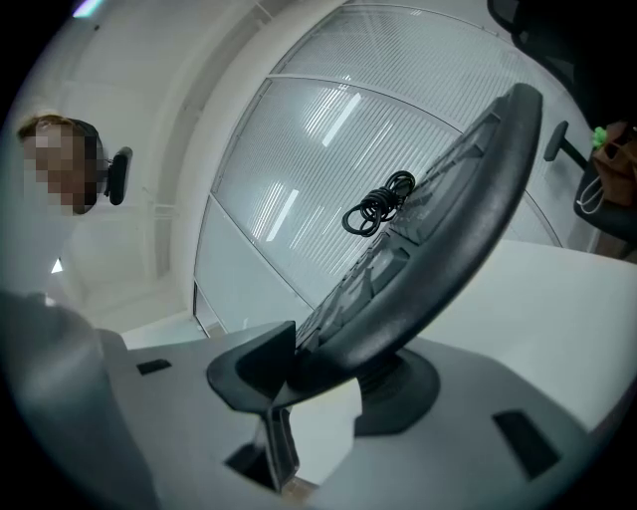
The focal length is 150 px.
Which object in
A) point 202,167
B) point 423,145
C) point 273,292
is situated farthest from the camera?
point 202,167

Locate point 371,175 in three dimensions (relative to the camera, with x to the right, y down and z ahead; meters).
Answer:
(0.202, -0.308, 0.563)

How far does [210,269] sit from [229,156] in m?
1.02

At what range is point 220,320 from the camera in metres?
1.31

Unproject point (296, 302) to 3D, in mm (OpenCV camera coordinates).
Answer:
(-145, 283, 808)

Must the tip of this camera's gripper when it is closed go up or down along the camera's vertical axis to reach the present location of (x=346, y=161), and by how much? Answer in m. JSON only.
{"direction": "up", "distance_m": 0.444}

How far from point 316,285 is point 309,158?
0.63 metres

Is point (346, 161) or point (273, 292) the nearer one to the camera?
point (346, 161)

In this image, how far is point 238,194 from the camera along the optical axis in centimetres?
95.3

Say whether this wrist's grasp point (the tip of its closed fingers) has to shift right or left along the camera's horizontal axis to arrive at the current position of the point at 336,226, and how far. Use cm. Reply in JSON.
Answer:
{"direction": "right", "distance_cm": 7.2}

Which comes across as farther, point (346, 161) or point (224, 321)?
point (224, 321)

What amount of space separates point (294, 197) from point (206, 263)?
1193 mm

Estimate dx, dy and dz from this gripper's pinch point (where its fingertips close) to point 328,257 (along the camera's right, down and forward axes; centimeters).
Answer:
(3.9, -2.5, 59.0)

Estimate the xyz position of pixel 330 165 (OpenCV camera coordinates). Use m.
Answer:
(0.040, -0.390, 0.635)

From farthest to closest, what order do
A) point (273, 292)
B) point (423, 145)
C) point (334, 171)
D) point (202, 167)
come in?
1. point (202, 167)
2. point (273, 292)
3. point (334, 171)
4. point (423, 145)

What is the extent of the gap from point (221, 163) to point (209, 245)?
725mm

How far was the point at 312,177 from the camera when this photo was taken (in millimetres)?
685

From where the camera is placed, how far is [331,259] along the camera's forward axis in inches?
27.16

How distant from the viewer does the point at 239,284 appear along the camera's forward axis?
41.04 inches

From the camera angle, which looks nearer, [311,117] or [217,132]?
[311,117]

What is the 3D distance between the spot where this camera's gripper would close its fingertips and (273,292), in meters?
0.85

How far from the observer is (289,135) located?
0.71m

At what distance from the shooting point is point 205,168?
109.9 centimetres

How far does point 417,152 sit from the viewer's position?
0.47m

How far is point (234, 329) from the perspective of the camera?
1201mm

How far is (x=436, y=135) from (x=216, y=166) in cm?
147.0

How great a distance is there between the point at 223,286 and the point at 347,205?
1219mm
